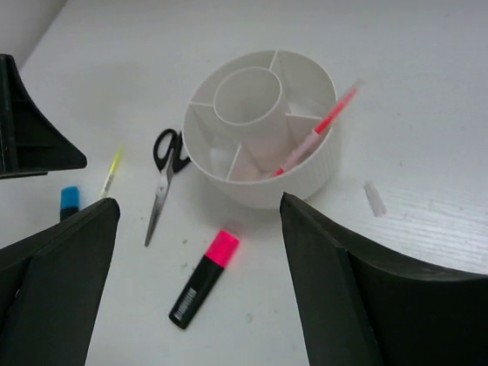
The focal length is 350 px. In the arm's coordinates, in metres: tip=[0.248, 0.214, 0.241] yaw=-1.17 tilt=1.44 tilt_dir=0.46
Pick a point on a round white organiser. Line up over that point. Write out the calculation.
Round white organiser: pixel (302, 100)
Going straight down, the gripper lands at: (295, 294)
Error right in the image ≈ 0.041 m
Error up in the image ≈ 0.185 m
Image right, in the arm's axes = (cos(yaw), sin(yaw)) = (cos(-1.17), sin(-1.17)) = (0.390, -0.921)
Image up, in the arm's axes = (-sin(yaw), cos(yaw)) = (0.921, 0.390)
Move = error right * image right + error up * image up = 0.041 * (0.390, -0.921) + 0.185 * (0.921, 0.390) = (0.186, 0.034) m
Target = tip + move = (0.248, 0.214) + (0.186, 0.034) = (0.434, 0.248) m
Length of the move = sqrt(0.186^2 + 0.034^2) = 0.189 m
Lined up already (within 0.02 m)? 0.189 >= 0.02, so no
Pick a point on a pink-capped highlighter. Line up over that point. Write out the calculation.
Pink-capped highlighter: pixel (220, 253)
Going straight down, the gripper lands at: (295, 294)
Error right in the image ≈ -0.069 m
Error up in the image ≈ 0.043 m
Image right, in the arm's axes = (cos(yaw), sin(yaw)) = (cos(-1.17), sin(-1.17)) = (0.390, -0.921)
Image up, in the arm's axes = (-sin(yaw), cos(yaw)) = (0.921, 0.390)
Move = error right * image right + error up * image up = -0.069 * (0.390, -0.921) + 0.043 * (0.921, 0.390) = (0.013, 0.080) m
Target = tip + move = (0.248, 0.214) + (0.013, 0.080) = (0.261, 0.294) m
Length of the move = sqrt(0.013^2 + 0.080^2) = 0.081 m
Lined up already (within 0.02 m)? 0.081 >= 0.02, so no
